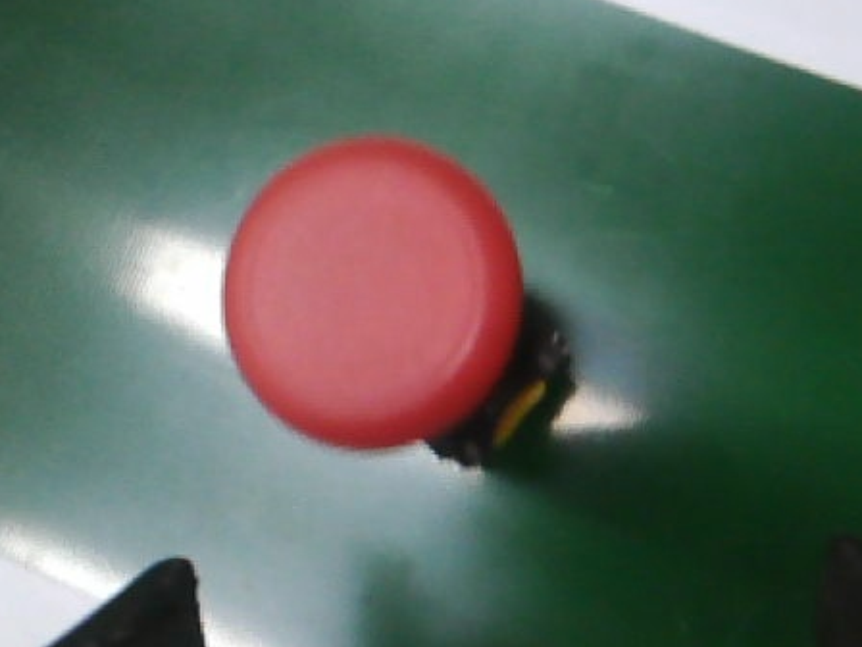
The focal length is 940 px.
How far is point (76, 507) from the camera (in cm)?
19.6
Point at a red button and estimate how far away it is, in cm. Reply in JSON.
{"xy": [378, 293], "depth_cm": 11.8}
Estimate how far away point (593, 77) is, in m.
0.195
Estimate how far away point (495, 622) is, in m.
0.186
